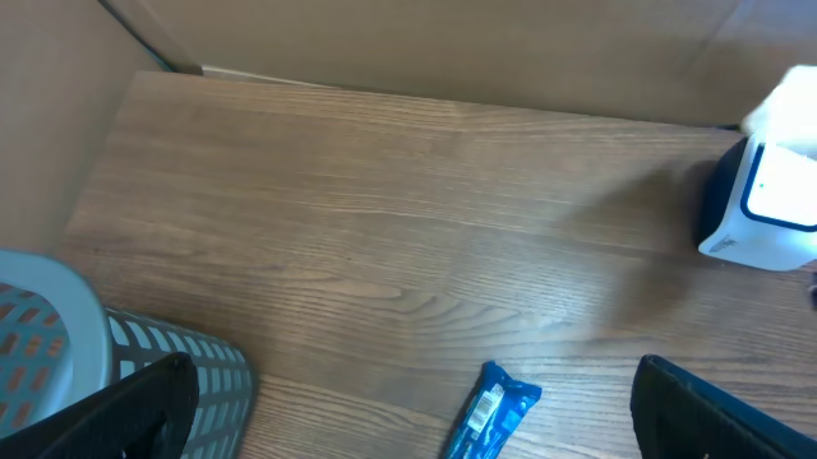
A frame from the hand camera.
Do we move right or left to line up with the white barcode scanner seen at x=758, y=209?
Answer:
Right
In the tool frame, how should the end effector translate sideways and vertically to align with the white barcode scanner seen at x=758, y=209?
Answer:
Right: 33.1 centimeters; down: 8.1 centimeters
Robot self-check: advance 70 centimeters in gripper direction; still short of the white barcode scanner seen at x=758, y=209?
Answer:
No
